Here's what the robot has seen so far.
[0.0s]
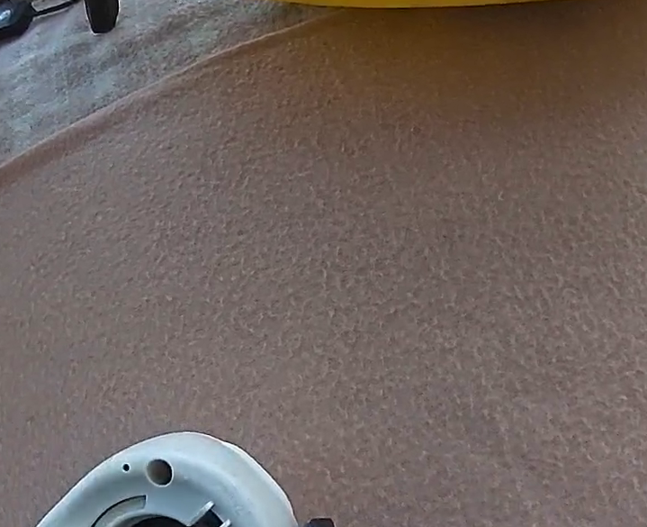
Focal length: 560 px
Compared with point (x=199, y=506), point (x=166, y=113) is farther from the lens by 11.3 cm.
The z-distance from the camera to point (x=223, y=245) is 17.7 cm.
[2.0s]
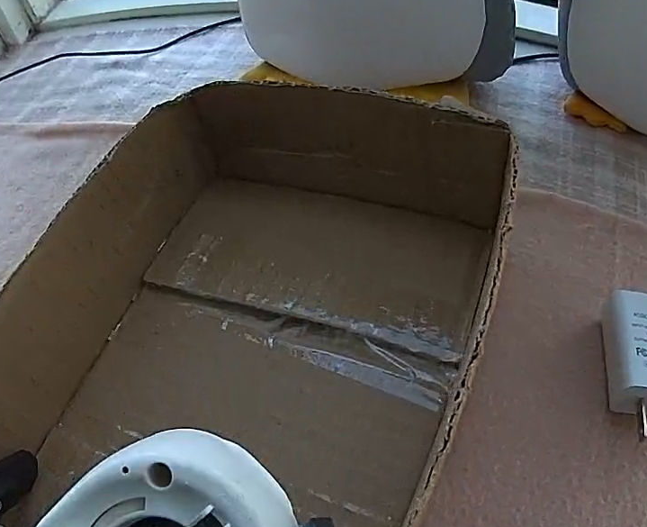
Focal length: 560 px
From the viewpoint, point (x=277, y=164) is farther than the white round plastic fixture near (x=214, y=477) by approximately 19.0 cm.
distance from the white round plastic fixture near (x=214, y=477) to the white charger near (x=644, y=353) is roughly 17.9 cm
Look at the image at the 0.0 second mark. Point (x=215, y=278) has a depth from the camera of 17.2 cm.
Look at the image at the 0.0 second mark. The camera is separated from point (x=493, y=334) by 14.6 cm.
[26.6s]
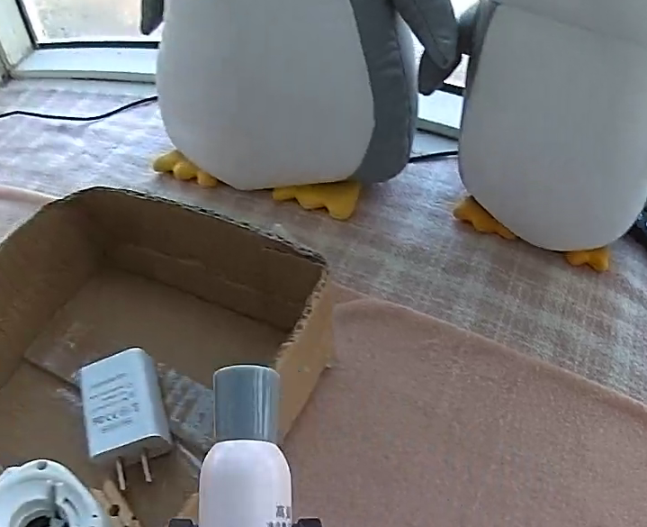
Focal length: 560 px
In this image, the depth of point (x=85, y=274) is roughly 31.4 cm.
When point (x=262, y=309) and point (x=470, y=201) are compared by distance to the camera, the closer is point (x=262, y=309).
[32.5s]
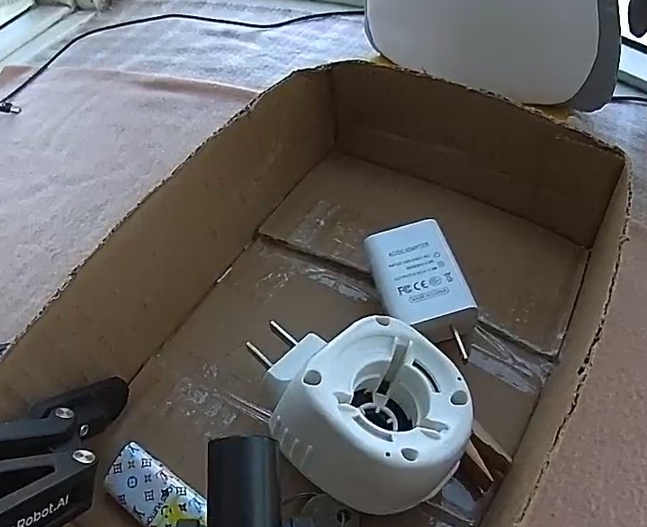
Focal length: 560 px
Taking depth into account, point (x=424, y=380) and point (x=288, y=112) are 16.3 cm apart.
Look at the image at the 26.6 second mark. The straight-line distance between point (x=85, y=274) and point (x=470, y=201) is 24.5 cm.
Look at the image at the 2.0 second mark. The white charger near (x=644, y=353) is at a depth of 19.5 cm.
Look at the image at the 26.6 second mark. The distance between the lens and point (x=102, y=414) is 22.6 cm.
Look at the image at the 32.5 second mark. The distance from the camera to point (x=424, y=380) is 17.4 cm.
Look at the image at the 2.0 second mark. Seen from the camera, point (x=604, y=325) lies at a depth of 22.2 cm.
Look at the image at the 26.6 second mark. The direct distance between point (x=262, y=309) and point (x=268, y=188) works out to 12.1 cm.
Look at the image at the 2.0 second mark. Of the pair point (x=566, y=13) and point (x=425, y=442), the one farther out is point (x=566, y=13).
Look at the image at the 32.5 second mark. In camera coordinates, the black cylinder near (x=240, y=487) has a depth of 10.8 cm.
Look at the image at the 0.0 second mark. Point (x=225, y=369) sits 15.9 cm from the camera.
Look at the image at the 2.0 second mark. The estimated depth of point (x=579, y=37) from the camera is 29.5 cm.
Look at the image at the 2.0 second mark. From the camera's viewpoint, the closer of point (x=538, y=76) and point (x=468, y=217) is point (x=468, y=217).
